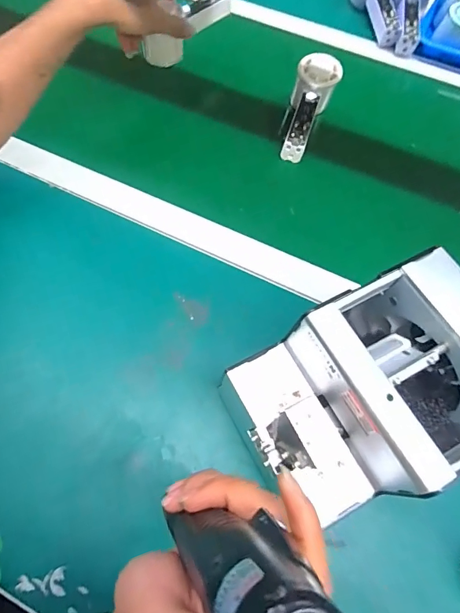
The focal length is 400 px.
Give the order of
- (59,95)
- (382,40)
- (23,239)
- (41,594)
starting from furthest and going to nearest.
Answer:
(382,40), (59,95), (23,239), (41,594)

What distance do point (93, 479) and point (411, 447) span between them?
25.2 cm

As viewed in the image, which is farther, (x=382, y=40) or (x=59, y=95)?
(x=382, y=40)

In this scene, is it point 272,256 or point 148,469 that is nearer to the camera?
point 148,469

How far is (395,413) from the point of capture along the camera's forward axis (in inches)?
10.57

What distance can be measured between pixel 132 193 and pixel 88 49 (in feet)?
0.931

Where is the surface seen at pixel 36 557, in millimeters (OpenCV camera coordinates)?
(-159, 201, 331)

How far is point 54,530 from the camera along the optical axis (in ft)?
1.112

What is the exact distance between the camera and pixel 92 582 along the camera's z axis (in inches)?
13.04

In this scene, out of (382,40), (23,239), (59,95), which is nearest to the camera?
(23,239)

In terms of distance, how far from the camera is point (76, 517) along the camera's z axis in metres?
0.343

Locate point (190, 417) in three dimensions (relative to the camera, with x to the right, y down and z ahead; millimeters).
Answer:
(-40, 99, 380)

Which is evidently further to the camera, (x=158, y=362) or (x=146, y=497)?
(x=158, y=362)

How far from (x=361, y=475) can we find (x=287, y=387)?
7.6 cm

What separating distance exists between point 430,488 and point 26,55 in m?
0.465

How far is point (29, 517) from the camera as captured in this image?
0.340 m

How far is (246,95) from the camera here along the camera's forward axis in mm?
586

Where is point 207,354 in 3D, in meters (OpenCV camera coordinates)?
(-0.026, 0.046, 0.409)

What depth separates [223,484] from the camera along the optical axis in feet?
0.743

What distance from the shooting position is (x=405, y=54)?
64.5 cm

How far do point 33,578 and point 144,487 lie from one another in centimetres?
10.7

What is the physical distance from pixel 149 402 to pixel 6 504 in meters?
0.145

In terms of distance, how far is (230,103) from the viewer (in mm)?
598
